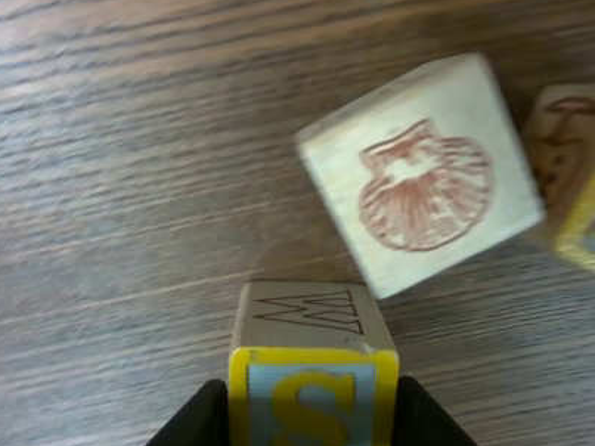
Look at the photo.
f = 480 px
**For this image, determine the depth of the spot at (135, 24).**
3.8 inches

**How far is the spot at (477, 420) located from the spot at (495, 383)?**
0.4 inches

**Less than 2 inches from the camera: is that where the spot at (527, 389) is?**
nope

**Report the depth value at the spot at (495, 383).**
4.6 inches

